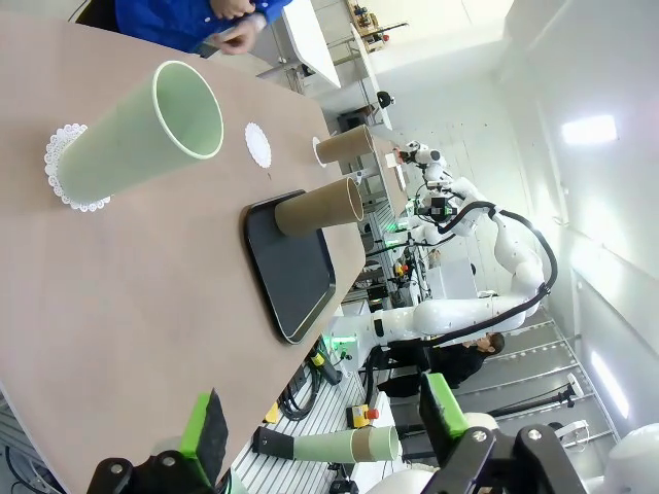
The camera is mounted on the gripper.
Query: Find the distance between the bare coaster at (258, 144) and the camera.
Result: 71.8 cm.
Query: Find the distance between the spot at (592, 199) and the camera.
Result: 291.7 cm.
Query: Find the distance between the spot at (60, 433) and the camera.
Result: 23.7 cm.
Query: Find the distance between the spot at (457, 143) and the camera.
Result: 453.3 cm.
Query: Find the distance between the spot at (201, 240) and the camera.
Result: 49.7 cm.
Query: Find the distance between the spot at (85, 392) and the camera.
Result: 27.8 cm.
